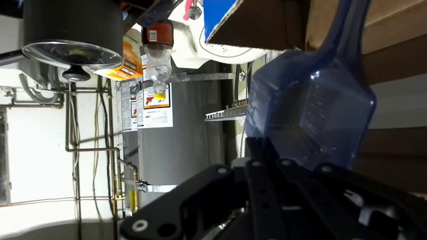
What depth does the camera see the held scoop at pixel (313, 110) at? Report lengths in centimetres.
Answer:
16.1 cm
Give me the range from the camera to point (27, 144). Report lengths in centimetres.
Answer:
175.3 cm
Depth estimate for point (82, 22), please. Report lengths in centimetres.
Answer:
46.4 cm
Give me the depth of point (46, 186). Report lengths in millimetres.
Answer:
1782 mm
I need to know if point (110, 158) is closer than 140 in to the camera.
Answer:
yes
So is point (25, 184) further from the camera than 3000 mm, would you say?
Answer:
no
